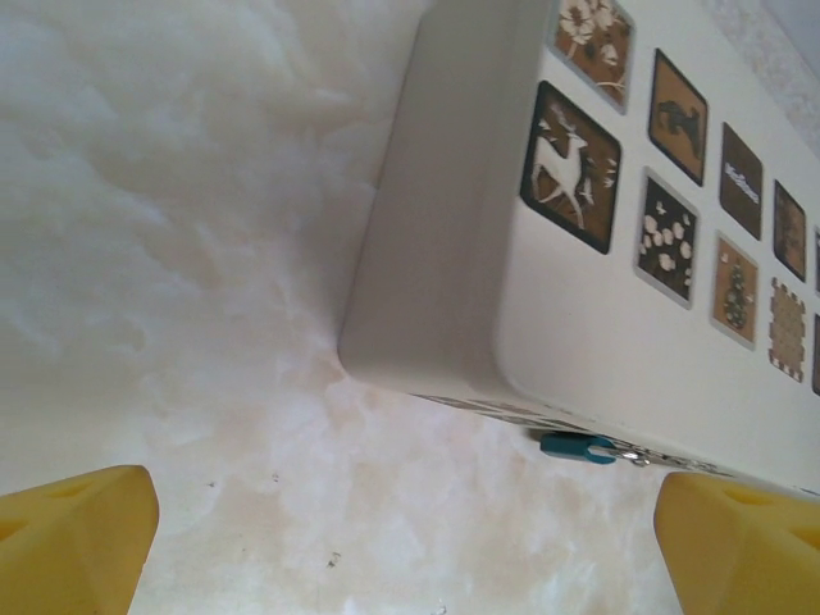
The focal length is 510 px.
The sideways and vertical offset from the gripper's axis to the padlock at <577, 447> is 7.5 cm right and 7.8 cm down.
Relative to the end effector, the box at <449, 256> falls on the right.
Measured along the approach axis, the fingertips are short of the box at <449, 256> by 6.9 cm.
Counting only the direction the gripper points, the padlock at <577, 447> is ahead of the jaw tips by 10.3 cm.
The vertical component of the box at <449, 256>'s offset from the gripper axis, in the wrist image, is 2.2 cm up.
